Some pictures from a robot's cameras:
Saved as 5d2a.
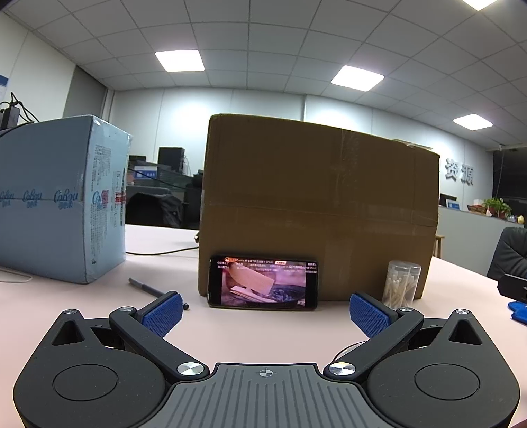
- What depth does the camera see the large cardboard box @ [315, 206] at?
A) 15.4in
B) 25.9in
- A
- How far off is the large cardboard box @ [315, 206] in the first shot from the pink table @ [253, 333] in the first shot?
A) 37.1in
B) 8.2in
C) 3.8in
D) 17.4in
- B
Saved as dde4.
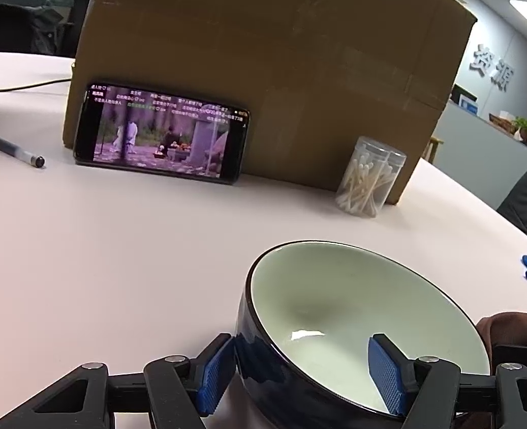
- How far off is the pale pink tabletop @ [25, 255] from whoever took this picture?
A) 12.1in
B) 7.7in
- B
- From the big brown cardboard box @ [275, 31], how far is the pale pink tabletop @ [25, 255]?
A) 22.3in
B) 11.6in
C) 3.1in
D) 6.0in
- B
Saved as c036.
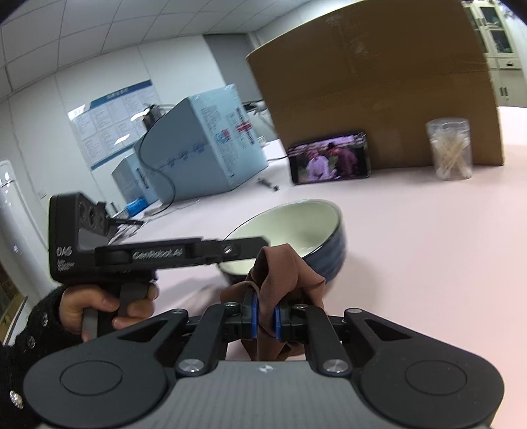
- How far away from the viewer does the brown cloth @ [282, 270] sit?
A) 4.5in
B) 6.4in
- A
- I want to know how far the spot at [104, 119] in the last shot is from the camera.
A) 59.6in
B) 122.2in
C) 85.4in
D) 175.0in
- C
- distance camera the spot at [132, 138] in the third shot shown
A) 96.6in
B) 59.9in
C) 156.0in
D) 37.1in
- A
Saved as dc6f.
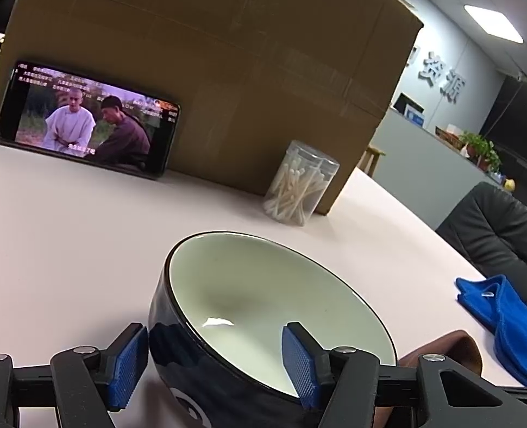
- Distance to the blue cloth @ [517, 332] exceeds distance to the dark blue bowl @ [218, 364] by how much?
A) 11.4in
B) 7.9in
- A
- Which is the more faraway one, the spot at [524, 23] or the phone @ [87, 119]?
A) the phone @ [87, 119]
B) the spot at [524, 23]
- B
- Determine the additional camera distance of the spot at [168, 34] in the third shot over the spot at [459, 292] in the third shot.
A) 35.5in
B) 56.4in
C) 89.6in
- C
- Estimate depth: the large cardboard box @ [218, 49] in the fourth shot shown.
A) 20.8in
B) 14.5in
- B
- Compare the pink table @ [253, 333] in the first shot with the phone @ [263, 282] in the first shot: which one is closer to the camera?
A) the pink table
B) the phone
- A
